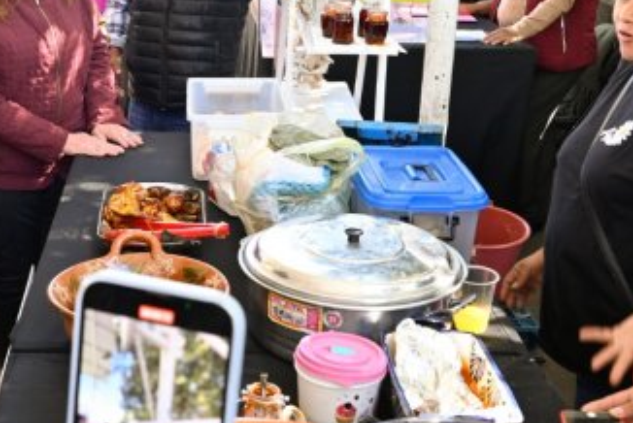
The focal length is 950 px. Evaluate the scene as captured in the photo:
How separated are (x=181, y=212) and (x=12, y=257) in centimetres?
110

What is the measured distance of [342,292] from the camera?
184 centimetres

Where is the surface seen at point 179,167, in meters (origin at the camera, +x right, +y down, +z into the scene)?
(-0.44, -0.14, 3.07)

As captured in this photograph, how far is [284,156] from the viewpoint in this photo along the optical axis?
242 cm

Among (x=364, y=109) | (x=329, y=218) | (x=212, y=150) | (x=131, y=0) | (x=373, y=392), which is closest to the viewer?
(x=373, y=392)

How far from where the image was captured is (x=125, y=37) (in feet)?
13.2

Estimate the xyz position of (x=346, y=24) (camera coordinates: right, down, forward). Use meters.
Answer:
(0.10, -0.66, 3.41)

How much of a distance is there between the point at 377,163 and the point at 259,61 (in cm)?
328

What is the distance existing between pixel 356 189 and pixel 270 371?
691 mm

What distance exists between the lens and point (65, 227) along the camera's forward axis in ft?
8.31

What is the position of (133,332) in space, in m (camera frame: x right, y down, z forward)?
(-0.17, 0.11, 0.88)

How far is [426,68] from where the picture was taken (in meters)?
3.21

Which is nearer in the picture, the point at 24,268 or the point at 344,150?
the point at 344,150

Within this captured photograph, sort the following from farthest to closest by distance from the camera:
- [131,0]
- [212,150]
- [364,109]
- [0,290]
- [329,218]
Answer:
[364,109], [131,0], [0,290], [212,150], [329,218]

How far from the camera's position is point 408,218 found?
7.74ft

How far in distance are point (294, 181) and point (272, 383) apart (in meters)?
0.64

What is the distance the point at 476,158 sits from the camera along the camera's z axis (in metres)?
5.01

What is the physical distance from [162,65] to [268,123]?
1.37 m

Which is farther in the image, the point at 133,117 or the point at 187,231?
the point at 133,117

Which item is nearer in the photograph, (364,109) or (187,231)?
(187,231)

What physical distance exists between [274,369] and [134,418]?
105 centimetres

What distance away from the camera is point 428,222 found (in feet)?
7.82

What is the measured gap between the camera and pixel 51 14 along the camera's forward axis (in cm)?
311
